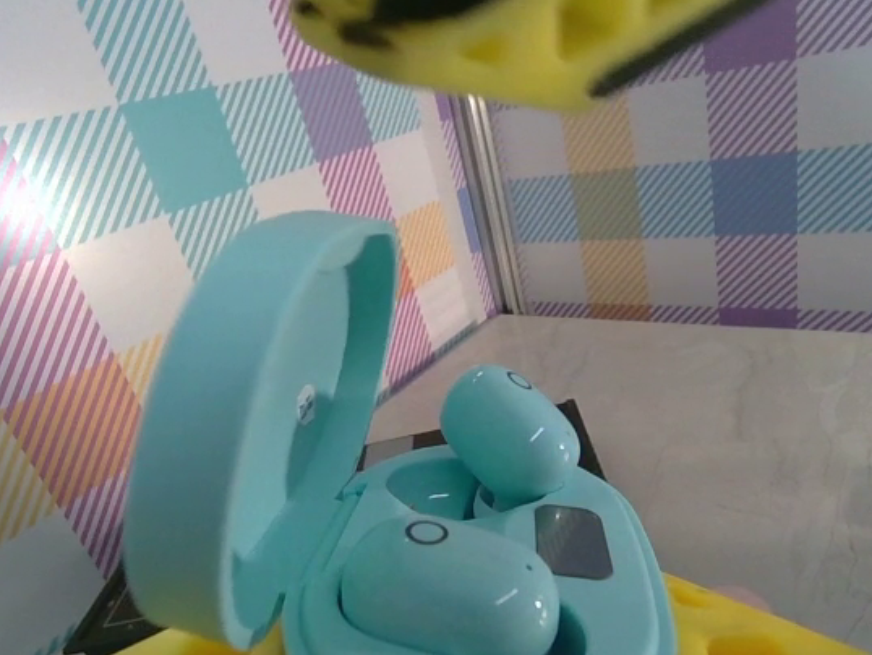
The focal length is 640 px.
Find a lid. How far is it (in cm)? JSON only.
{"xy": [239, 458], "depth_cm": 4.7}
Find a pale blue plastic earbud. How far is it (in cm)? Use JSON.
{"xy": [448, 589], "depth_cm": 5.6}
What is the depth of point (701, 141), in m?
0.70
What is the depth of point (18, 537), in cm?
46.1
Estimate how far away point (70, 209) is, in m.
0.47
